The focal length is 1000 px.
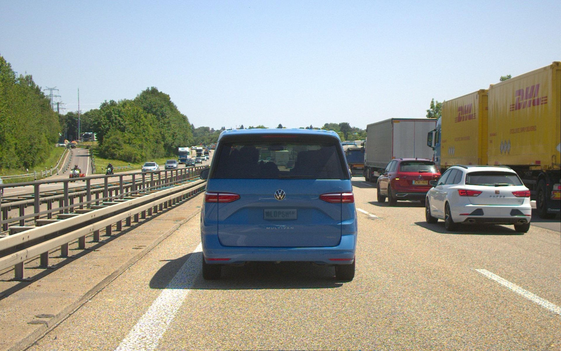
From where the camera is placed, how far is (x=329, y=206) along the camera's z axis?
1139 cm

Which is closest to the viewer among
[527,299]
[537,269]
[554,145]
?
[527,299]

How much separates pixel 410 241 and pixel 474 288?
6.52m

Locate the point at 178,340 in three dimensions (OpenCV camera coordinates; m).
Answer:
(-0.83, 1.38, 8.27)

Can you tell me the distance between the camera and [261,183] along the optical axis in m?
11.4

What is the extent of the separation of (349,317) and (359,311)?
0.48 meters

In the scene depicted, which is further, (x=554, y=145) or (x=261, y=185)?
(x=554, y=145)

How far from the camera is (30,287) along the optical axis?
10887 millimetres

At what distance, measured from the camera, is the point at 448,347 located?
8.08m

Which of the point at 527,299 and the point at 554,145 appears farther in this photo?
the point at 554,145

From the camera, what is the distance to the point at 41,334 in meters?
8.17

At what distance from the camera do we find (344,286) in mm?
12047

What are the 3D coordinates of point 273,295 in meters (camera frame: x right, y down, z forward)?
(-0.06, 1.36, 11.10)

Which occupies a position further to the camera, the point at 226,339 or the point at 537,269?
the point at 537,269

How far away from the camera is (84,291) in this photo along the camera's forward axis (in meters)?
10.8

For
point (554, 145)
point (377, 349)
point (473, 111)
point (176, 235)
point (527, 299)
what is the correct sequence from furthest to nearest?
1. point (473, 111)
2. point (554, 145)
3. point (176, 235)
4. point (527, 299)
5. point (377, 349)

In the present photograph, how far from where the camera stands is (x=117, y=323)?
9.11 metres

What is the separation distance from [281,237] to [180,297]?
1.36 meters

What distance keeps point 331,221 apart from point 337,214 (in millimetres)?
104

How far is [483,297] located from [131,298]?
3830 mm

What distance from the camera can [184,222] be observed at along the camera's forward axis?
71.6 feet

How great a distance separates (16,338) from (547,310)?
5296 mm

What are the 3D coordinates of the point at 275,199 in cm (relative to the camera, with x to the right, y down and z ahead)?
(-4, 31, 1134)
